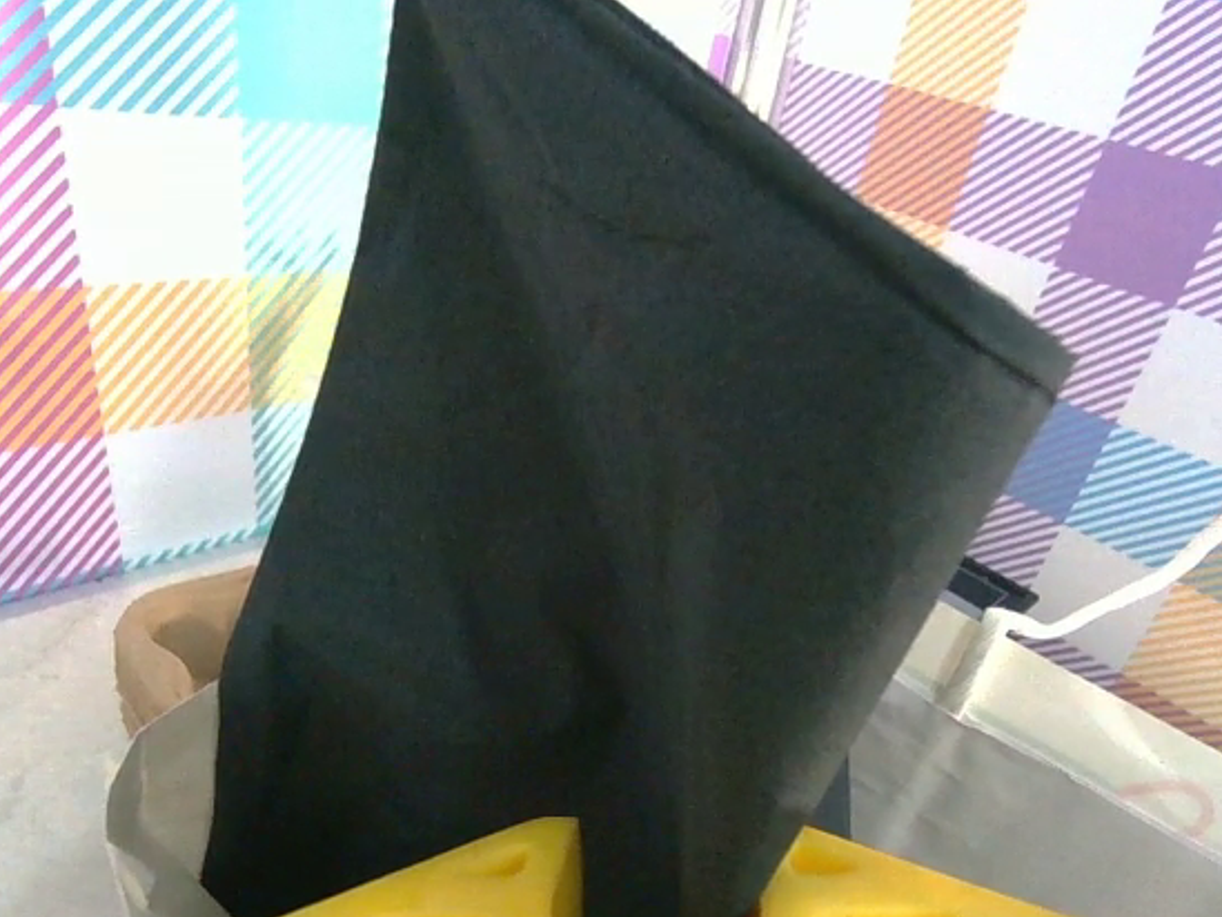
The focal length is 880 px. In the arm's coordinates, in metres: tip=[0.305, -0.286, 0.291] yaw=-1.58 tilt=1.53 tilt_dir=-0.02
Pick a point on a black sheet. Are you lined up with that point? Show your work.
Black sheet: pixel (617, 510)
Spot straight below the gripper: (656, 865)
Gap right in the picture ≈ -0.011 m
Gap up in the picture ≈ 0.006 m
Picture right, in the arm's axes = (cos(yaw), sin(yaw)) = (cos(-1.58), sin(-1.58)) = (-0.009, -1.000)
Picture up, in the arm's axes = (-sin(yaw), cos(yaw)) = (1.000, -0.009)
Move = gap right × picture right + gap up × picture up = -0.011 × (-0.009, -1.000) + 0.006 × (1.000, -0.009) = (0.006, 0.011) m
Goal = tip + move = (0.305, -0.286) + (0.006, 0.011) = (0.311, -0.275) m
Length of the move = √(0.006² + 0.011²) = 0.013 m
Lined up (within 0.02 m)? 0.013 < 0.02, so yes
